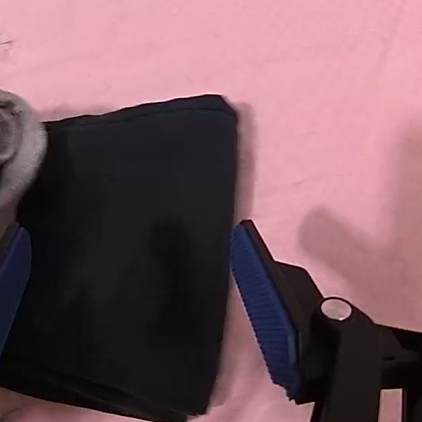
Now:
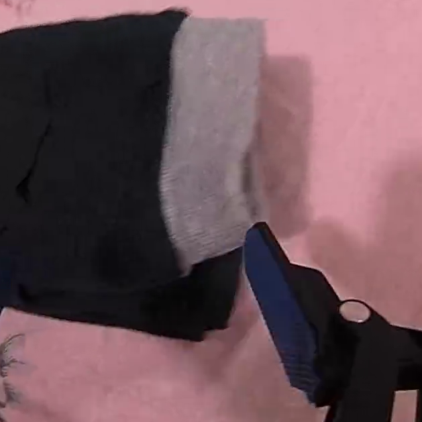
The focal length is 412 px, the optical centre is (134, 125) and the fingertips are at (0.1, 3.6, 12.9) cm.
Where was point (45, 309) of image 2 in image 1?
[40, 387]
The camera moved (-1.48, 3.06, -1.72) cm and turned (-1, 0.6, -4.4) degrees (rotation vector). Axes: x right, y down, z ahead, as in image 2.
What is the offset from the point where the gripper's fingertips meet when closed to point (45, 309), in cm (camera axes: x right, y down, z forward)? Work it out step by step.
In image 1: (40, 387)
Lens distortion: too large to triangulate
Depth ~ 18.2 cm
Right of the camera ~ -4.3 cm
Down from the camera ~ 8.9 cm
Offset = (right, down, depth) - fingertips = (-4.3, 8.9, 18.2) - (0.1, 3.6, 12.9) = (-4.4, 5.3, 5.3) cm
Between the fingers? no
